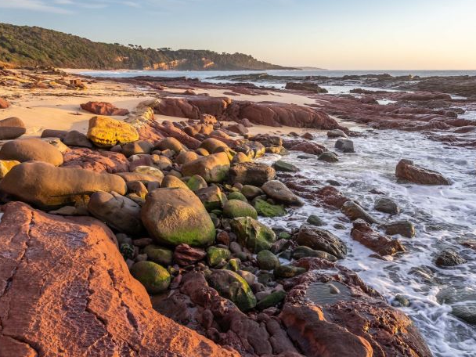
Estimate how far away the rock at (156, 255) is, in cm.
361.3
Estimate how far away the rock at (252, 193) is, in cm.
603.5
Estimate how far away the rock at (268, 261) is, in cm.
388.2
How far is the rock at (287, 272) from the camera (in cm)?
375.4
